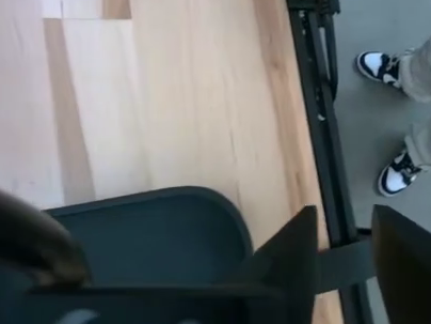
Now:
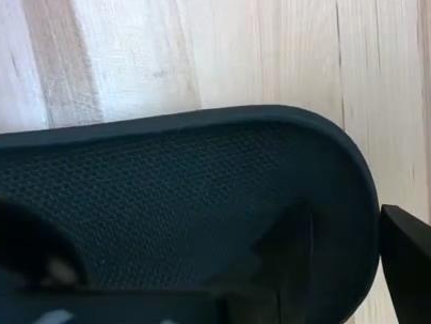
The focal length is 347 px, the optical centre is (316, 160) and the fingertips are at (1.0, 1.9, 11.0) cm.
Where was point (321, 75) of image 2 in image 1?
[224, 169]
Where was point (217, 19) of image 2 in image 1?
[164, 143]
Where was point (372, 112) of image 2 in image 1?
[254, 188]
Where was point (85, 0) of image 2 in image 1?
[91, 134]
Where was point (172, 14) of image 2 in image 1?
[139, 143]
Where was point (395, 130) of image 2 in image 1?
[269, 197]
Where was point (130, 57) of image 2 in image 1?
[114, 167]
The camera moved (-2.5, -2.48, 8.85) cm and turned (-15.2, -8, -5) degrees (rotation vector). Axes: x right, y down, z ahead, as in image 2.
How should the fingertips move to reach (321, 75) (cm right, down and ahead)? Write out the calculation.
Same point in image 1: (224, 169)
Lens distortion: small
With the camera's turn undone = (224, 169) rotated by (15.2, 8, 5) degrees = (276, 70)
Disparity in x = 276 - 321 = -45 px
Pixels from centre = 276 - 316 = -40 px
Depth = (focal length * move right - pixels from centre * move ahead) / disparity = (347 * (-2.5) - (-40) * 8.85) / (-45) = (-867.5 - (-354)) / (-45) = -513.5 / (-45) = 11.4 cm
Right of the camera = (x - centre x) * depth / focal length = (321 - 316) * 11.4 / 347 = 0.2 cm
Down from the camera = (y - centre y) * depth / focal length = (75 - 160) * 11.4 / 347 = -2.8 cm
From the fingertips = (right, down, depth) - fingertips = (0.2, -2.8, 11.4) - (1.0, 1.9, 11.0) = (-0.8, -4.7, 0.4) cm
Would closing now pinch that exact spot? no
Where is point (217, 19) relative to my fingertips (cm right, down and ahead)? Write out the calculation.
Same point in image 1: (164, 143)
Lens distortion: small
With the camera's turn undone = (164, 143) rotated by (15.2, 8, 5) degrees = (219, 39)
Disparity in y = 39 - 19 = 20 px
Pixels from centre = 39 - 160 = -121 px
Depth = (focal length * move down - pixels from centre * move ahead) / disparity = (347 * (-2.48) - (-121) * 8.85) / 20 = (-860.56 - (-1070.85)) / 20 = 210.29 / 20 = 10.5 cm
Right of the camera = (x - centre x) * depth / focal length = (217 - 316) * 10.5 / 347 = -3.0 cm
Down from the camera = (y - centre y) * depth / focal length = (19 - 160) * 10.5 / 347 = -4.3 cm
From the fingertips = (right, down, depth) - fingertips = (-3.0, -4.3, 10.5) - (1.0, 1.9, 11.0) = (-4.0, -6.2, -0.5) cm
Would closing now pinch that exact spot? no
